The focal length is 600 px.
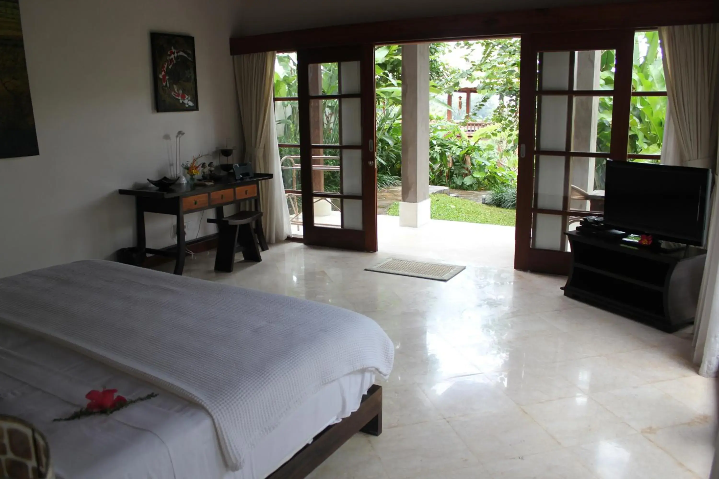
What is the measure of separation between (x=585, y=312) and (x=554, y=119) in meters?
1.60

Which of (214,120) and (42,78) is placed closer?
(42,78)

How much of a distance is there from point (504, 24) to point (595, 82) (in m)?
0.84

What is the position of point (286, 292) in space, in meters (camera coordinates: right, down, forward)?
(-0.57, 0.42, 4.71)

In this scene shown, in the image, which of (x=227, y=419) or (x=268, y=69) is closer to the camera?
(x=227, y=419)

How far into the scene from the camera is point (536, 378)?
3.21m

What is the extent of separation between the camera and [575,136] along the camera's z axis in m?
4.75

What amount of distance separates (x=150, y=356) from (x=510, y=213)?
6.63 m

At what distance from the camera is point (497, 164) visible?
9.28 m

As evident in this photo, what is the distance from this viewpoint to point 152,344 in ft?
7.25

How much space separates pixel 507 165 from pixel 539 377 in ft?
20.9

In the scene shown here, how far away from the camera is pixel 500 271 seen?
17.0ft

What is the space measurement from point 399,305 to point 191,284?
1.83 m

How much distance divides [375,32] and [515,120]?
4251 mm

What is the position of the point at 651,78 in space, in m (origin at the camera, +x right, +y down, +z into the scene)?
(2.85, -1.57, 5.85)

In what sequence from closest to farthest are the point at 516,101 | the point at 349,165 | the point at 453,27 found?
the point at 453,27, the point at 349,165, the point at 516,101

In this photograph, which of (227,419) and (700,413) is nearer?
(227,419)

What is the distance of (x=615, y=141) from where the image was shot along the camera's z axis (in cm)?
455

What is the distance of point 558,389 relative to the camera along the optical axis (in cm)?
308

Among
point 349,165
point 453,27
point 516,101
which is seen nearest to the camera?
point 453,27

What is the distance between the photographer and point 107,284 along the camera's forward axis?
294 cm

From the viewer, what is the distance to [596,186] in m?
4.76

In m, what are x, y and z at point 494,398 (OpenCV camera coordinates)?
(0.68, 0.80, 3.00)
